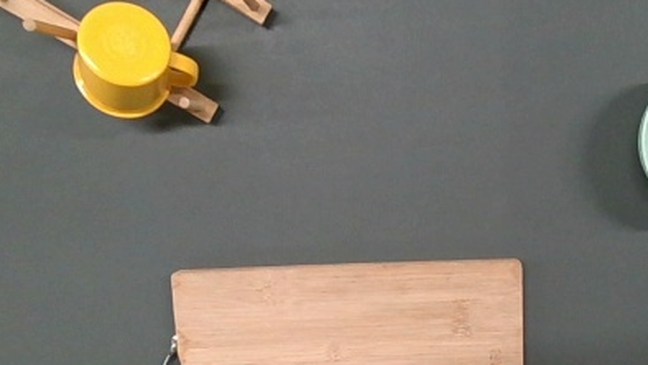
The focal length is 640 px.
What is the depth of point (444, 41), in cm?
58.3
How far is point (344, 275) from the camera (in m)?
0.603
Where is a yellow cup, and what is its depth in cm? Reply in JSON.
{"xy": [127, 66], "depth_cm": 48.5}
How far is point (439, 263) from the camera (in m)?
0.599
